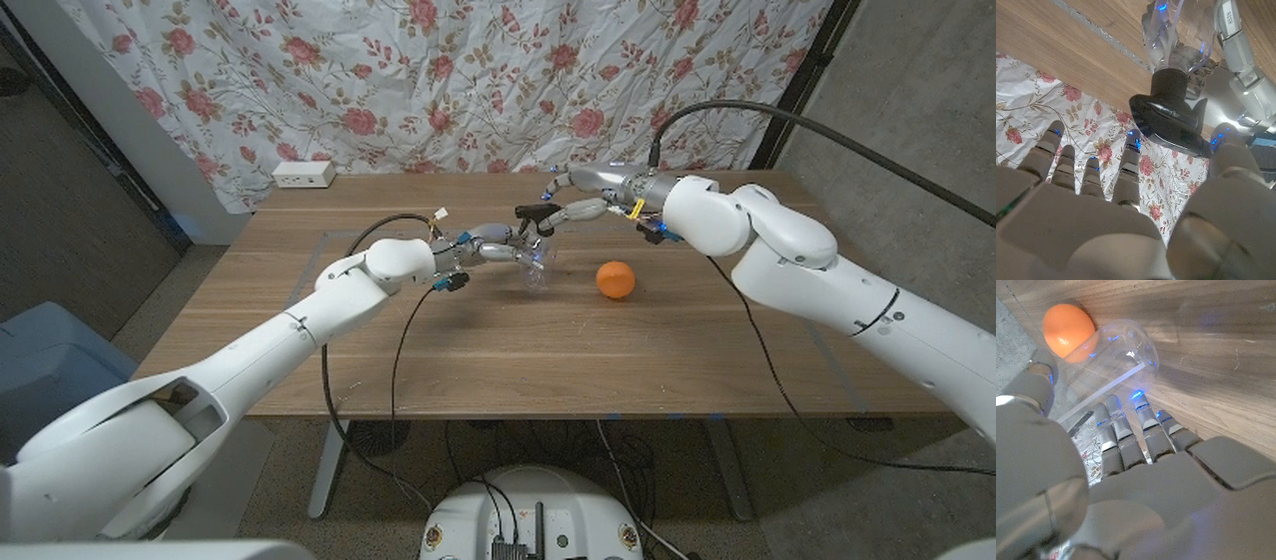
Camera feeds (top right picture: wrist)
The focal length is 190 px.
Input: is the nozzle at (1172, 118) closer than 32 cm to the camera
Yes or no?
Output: yes
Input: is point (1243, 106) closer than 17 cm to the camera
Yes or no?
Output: no
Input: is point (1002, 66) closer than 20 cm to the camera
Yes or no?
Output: no
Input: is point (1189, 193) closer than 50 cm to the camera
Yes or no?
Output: no
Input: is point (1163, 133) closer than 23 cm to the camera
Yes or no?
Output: yes
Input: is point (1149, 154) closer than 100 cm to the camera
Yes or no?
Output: yes
